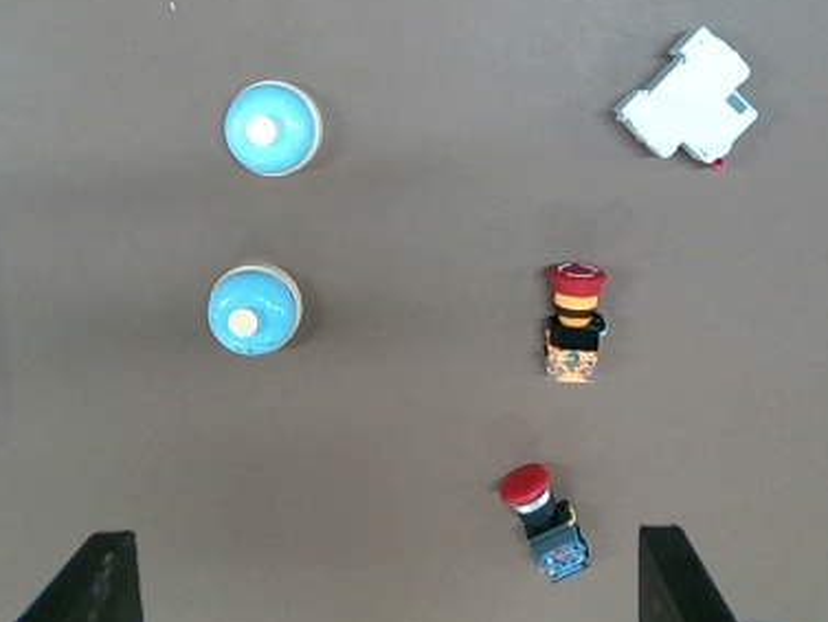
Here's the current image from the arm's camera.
The lateral and vertical move bringing the gripper in line with the light blue dome-shaped bell at pixel [275, 119] is 92 mm to the left and 88 mm up.
In the pointing direction, the distance still to close between the jaws and the light blue dome-shaped bell at pixel [275, 119] is 388 mm.
